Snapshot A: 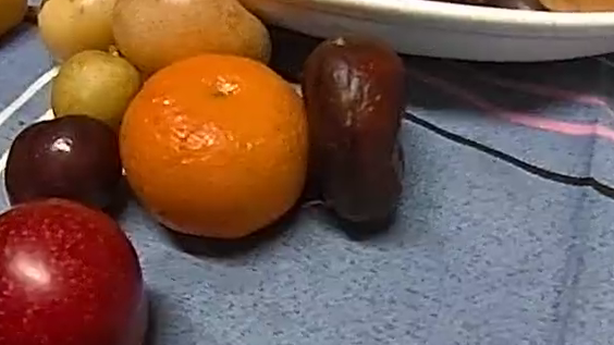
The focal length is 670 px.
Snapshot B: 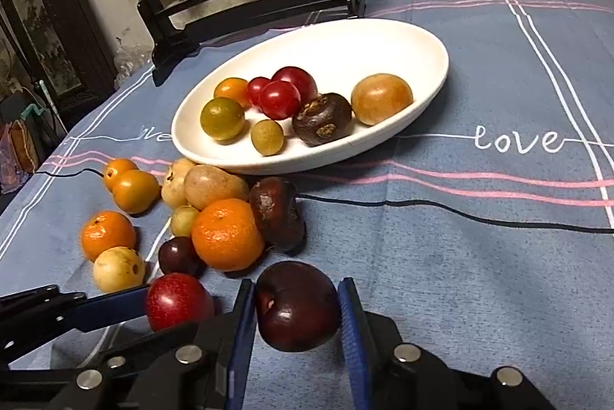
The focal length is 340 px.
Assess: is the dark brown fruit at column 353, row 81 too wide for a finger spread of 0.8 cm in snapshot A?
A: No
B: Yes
B: Yes
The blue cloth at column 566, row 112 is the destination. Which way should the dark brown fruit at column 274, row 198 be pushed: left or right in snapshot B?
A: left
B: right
B: right
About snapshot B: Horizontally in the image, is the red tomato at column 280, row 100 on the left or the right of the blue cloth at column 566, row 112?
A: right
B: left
B: left
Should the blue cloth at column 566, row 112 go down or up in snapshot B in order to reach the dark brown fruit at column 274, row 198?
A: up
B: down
B: down
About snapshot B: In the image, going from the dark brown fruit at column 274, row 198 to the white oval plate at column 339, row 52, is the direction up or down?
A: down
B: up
B: up
